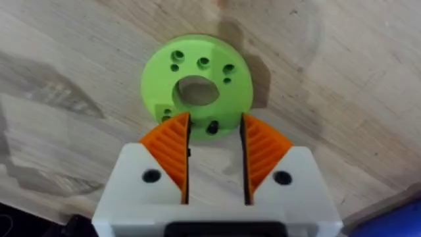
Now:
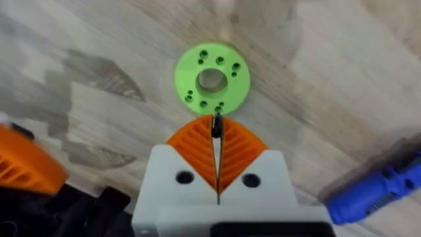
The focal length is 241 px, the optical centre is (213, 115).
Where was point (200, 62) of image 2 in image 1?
[173, 67]
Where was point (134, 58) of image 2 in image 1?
[80, 61]
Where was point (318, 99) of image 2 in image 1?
[346, 114]
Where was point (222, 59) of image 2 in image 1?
[206, 60]
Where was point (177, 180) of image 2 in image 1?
on the gripper
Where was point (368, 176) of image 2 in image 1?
[406, 207]
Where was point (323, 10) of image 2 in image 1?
out of view
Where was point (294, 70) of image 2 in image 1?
[314, 74]
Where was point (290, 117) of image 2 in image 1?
[305, 137]
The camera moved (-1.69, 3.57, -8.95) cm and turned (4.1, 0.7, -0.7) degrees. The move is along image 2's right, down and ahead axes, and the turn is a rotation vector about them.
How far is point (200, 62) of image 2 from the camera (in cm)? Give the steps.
In image 1: (173, 67)
Lens distortion: small
Corrected for the turn = (173, 67) rotated by (-4.1, -0.7, 0.7) degrees = (171, 84)
Disparity in x = 171 - 200 = -29 px
Pixels from centre = 171 - 213 = -42 px
Depth = (focal length × move right - pixels from centre × move ahead) / disparity = (241 × (-1.69) - (-42) × (-8.95)) / (-29) = (-407.29 - 375.9) / (-29) = -783.19 / (-29) = 27.0 cm
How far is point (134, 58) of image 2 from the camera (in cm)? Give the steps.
In image 1: (80, 61)
Lens distortion: small
Corrected for the turn = (80, 61) rotated by (-4.1, -0.7, 0.7) degrees = (79, 77)
Disparity in x = 79 - 134 = -55 px
Pixels from centre = 79 - 213 = -134 px
Depth = (focal length × move right - pixels from centre × move ahead) / disparity = (241 × (-1.69) - (-134) × (-8.95)) / (-55) = (-407.29 - 1199.3) / (-55) = -1606.59 / (-55) = 29.2 cm
